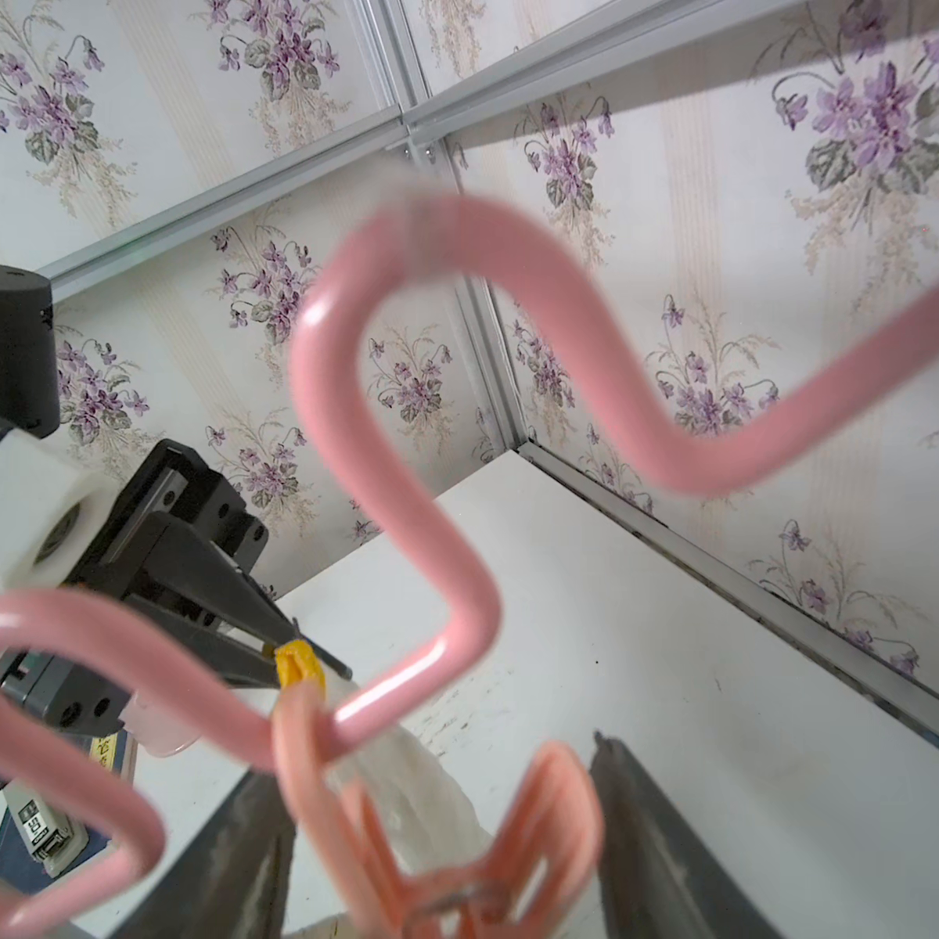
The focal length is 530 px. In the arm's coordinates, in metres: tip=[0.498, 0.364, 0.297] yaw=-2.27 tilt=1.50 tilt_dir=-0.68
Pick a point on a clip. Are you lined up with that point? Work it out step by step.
Clip: at (561, 814)
Where the gripper would land, going straight down: below the picture
Offset right in the picture ≈ 0.020 m
Offset up in the picture ≈ -0.011 m (measured parallel to the ground, though from here the point appears above the landing spot)
Picture right, in the arm's axes = (cos(yaw), sin(yaw)) = (cos(-2.27), sin(-2.27)) = (-0.644, -0.765)
Picture up, in the arm's axes = (-sin(yaw), cos(yaw)) = (0.765, -0.644)
Move = offset right × picture right + offset up × picture up = 0.020 × (-0.644, -0.765) + (-0.011) × (0.765, -0.644) = (-0.021, -0.008) m
New position = tip + move = (0.498, 0.364) + (-0.021, -0.008) = (0.477, 0.356) m
Distance to move = √((-0.021)² + (-0.008)²) = 0.022 m
Lined up (within 0.02 m)? 0.022 ≥ 0.02, so no
